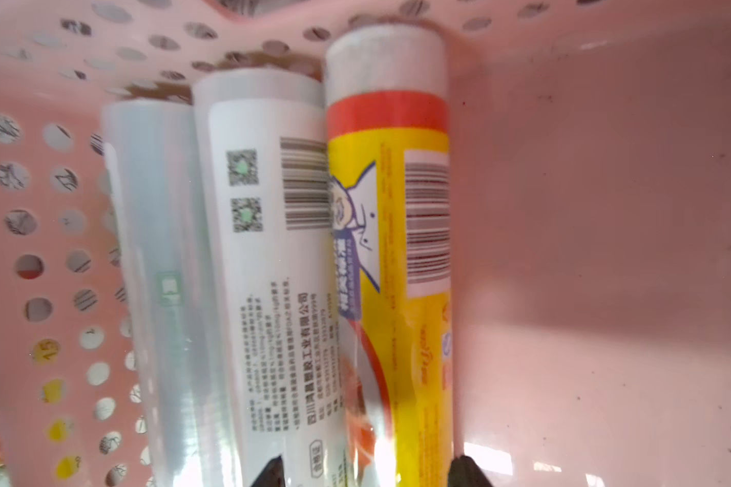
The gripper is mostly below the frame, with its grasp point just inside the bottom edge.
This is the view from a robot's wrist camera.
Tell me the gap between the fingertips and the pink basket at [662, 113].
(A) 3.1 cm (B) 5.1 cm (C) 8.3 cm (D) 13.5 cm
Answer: D
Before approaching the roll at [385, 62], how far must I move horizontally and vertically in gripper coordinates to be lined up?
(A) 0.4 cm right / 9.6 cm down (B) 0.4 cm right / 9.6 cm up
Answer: B
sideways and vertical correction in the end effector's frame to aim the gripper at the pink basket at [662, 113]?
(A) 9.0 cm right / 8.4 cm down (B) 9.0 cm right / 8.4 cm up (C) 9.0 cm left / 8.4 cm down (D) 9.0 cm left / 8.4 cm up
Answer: B
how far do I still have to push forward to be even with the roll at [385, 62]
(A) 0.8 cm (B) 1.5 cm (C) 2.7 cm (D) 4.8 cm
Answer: D
